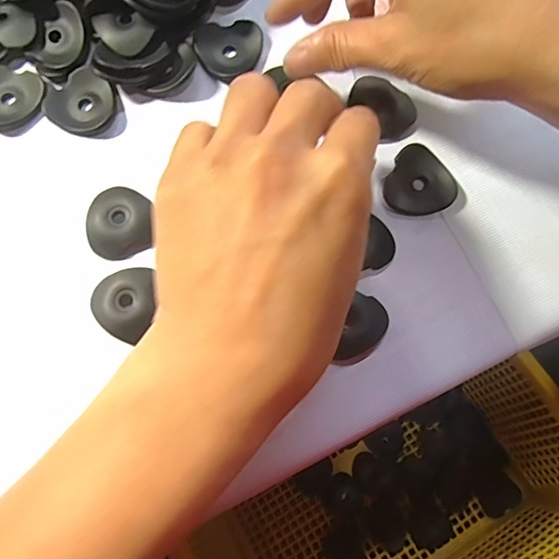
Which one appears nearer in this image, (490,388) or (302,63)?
(302,63)

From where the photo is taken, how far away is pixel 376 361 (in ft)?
0.697

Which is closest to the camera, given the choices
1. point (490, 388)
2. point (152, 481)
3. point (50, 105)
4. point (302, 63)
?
point (152, 481)

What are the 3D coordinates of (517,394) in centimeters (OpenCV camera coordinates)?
(19.8, 9.6, 37.6)

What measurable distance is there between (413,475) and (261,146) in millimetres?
378

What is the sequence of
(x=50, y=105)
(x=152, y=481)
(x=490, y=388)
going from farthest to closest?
1. (x=490, y=388)
2. (x=50, y=105)
3. (x=152, y=481)

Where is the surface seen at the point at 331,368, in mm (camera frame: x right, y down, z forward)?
(24, 41, 209)

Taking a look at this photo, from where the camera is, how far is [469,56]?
0.164m

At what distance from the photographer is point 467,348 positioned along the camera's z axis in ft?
0.703

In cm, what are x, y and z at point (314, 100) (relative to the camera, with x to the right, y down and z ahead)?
(1.1, -5.9, 14.8)

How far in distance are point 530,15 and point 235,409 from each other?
0.159 meters

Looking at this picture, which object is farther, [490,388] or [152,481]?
[490,388]

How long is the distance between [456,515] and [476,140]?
0.330 m

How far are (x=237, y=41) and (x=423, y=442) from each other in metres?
0.366

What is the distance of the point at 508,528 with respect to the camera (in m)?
0.381

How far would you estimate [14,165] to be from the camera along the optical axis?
33.3cm

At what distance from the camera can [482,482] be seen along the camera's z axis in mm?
409

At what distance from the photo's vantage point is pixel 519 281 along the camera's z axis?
220 millimetres

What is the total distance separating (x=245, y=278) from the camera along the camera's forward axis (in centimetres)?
12.7

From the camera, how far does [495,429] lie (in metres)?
0.417

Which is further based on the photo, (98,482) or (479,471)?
(479,471)

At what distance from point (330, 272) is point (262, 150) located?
0.039 m

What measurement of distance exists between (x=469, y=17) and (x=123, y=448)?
18.0 cm
